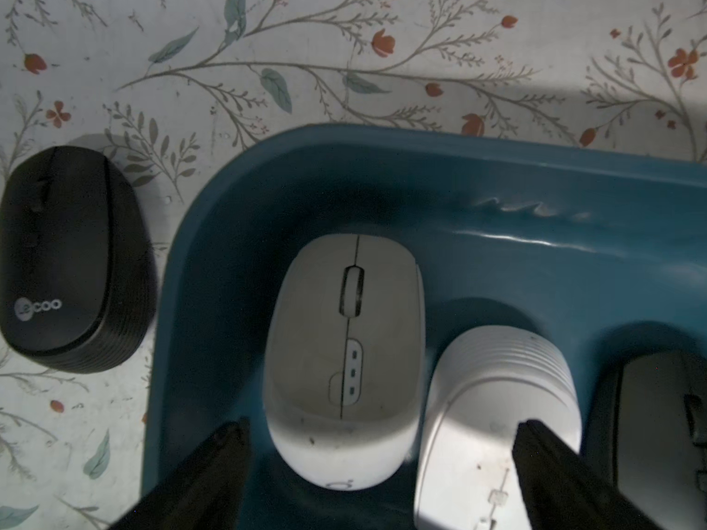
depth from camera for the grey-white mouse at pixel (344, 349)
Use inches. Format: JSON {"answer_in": 4.5}
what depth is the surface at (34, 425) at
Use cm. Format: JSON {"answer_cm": 17.8}
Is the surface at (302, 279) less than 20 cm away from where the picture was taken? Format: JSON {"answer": true}
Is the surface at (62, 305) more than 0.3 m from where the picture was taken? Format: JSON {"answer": false}
